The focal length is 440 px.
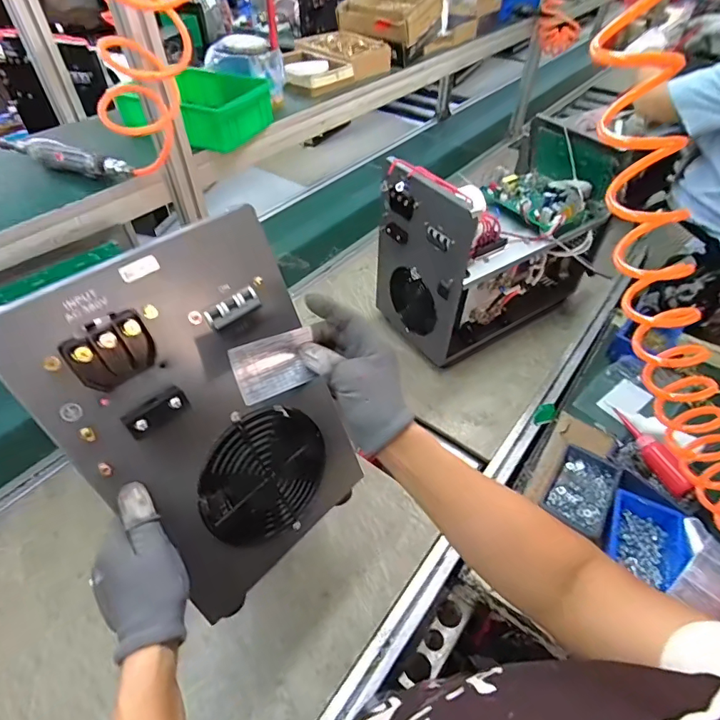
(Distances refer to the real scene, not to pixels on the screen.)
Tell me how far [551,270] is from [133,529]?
105.2cm

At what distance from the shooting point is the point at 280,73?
85.8 centimetres

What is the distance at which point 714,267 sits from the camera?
124.9 cm

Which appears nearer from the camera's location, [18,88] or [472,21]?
[18,88]

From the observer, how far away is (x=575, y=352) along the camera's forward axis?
3.259 feet

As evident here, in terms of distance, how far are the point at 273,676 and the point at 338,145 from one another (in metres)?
1.755

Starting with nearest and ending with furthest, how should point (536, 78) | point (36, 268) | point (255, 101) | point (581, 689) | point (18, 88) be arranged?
1. point (581, 689)
2. point (36, 268)
3. point (255, 101)
4. point (18, 88)
5. point (536, 78)

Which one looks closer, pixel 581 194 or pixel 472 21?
pixel 581 194

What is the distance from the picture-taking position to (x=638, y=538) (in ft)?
2.264

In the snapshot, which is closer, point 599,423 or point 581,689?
point 581,689

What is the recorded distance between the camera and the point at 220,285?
1.266ft

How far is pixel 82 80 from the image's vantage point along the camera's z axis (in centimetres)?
100.1

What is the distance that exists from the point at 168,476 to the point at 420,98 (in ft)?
6.374

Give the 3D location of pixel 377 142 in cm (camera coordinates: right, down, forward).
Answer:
(7.6, -92.4, 186.3)

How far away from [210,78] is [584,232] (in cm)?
83.8

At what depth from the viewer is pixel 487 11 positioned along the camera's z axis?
4.511 ft

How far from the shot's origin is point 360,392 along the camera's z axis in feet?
1.224

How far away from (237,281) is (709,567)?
723 millimetres

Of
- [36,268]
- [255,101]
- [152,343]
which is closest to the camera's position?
[152,343]

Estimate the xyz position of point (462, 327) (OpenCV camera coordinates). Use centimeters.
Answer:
(22.3, -7.1, 95.2)

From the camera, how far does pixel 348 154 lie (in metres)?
1.810

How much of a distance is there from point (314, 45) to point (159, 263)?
101.3cm

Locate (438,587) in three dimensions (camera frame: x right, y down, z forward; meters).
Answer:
(0.121, 0.350, 0.672)
